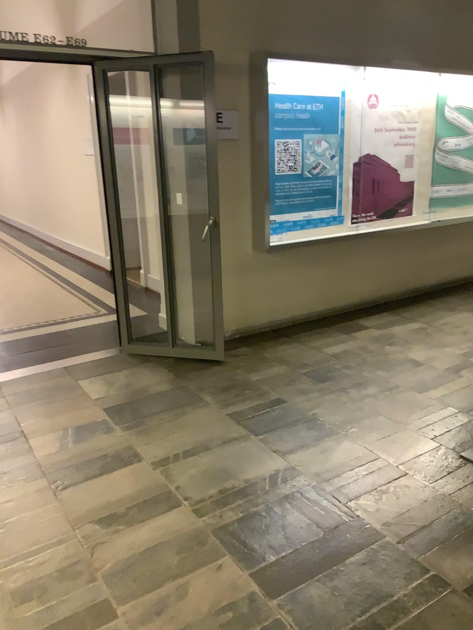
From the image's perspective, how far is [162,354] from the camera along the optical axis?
3986 millimetres

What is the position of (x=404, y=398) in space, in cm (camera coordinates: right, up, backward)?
(105, -57, -328)

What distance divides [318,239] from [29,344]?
8.55ft

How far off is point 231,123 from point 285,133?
49cm

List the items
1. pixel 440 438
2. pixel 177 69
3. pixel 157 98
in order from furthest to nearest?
1. pixel 157 98
2. pixel 177 69
3. pixel 440 438

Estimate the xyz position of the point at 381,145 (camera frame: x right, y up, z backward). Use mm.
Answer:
(1337, 1488, -4793)

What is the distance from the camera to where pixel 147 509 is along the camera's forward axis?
2.30m

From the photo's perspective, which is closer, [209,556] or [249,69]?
[209,556]

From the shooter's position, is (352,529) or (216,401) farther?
(216,401)

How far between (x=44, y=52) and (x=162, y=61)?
81 cm

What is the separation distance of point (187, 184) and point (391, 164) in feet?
7.08

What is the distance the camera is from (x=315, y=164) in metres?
4.50

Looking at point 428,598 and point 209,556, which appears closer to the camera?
point 428,598

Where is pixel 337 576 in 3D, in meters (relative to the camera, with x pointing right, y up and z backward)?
(0.37, -0.98, -1.92)

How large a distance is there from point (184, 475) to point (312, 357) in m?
1.73

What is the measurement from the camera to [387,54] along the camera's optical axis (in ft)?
15.2

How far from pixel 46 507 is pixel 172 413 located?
0.99 meters

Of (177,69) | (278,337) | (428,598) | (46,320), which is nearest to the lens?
(428,598)

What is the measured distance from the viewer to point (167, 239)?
4266mm

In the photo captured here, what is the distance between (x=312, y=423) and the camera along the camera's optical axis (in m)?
3.01

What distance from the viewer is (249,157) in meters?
4.14

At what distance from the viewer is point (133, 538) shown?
212cm

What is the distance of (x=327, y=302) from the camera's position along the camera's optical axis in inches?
195
